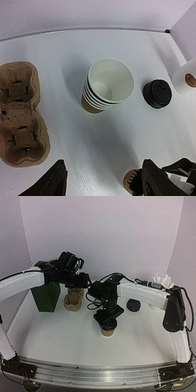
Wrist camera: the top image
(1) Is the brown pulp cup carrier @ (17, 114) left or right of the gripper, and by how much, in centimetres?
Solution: 16.2 centimetres to the left, roughly.
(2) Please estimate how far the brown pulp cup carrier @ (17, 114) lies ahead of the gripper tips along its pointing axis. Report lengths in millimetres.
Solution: 122 millimetres in the pointing direction.
